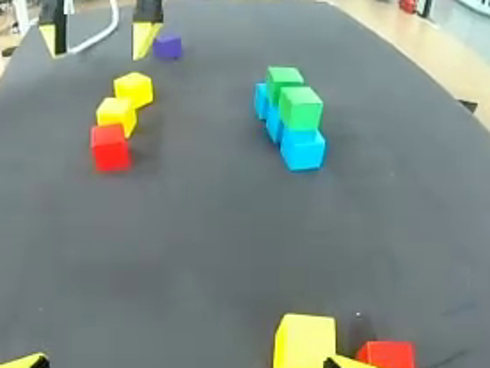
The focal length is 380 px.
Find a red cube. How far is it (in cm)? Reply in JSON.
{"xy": [107, 139], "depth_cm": 31.3}
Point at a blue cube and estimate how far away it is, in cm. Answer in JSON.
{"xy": [304, 148], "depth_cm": 31.3}
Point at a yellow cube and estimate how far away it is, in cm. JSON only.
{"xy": [304, 338], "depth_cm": 19.3}
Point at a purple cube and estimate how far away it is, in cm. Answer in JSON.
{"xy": [165, 47], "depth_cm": 47.5}
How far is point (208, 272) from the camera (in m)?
0.259
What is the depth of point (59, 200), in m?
0.307
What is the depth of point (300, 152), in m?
0.315
